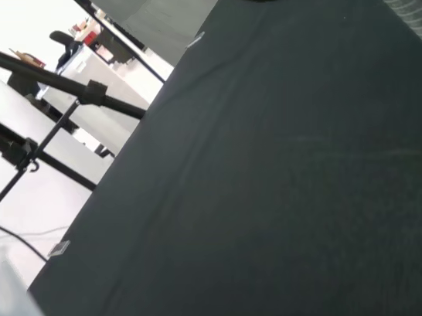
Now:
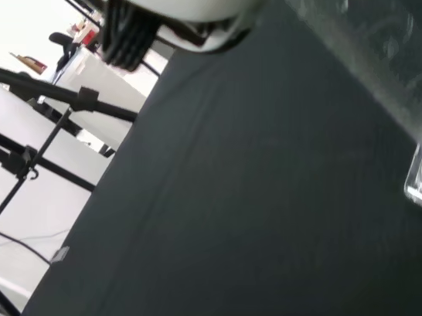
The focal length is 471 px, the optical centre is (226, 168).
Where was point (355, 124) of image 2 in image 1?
[397, 122]
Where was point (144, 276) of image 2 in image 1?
[155, 274]
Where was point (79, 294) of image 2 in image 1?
[81, 290]
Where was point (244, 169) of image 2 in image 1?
[268, 167]
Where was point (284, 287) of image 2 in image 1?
[319, 290]
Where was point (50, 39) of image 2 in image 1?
[51, 37]
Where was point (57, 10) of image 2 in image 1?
[60, 8]
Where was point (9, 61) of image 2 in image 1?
hidden
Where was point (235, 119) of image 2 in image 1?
[256, 116]
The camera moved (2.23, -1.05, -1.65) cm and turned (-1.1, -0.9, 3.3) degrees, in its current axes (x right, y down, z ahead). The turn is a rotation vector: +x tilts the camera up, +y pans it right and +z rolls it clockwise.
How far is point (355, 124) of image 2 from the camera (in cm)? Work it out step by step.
Match in image 1: (397, 122)
Lens distortion: small
Corrected for the turn = (397, 122) rotated by (1.1, 0.9, -3.3) degrees = (403, 102)
Parallax in x = 403 - 355 = 48 px
Pixels from centre = 403 - 226 = 177 px
Depth = (focal length × move right - pixels from centre × move ahead) / parallax = (471 × 2.23 - 177 × (-1.65)) / 48 = (1050.33 - (-292.05)) / 48 = 1342.38 / 48 = 28.0 cm
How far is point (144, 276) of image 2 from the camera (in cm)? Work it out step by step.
Match in image 1: (155, 274)
Lens distortion: small
Corrected for the turn = (155, 274) rotated by (1.1, 0.9, -3.3) degrees = (169, 268)
Parallax in x = 169 - 144 = 25 px
Pixels from centre = 169 - 226 = -57 px
Depth = (focal length × move right - pixels from centre × move ahead) / parallax = (471 × 2.23 - (-57) × (-1.65)) / 25 = (1050.33 - 94.05) / 25 = 956.28 / 25 = 38.3 cm
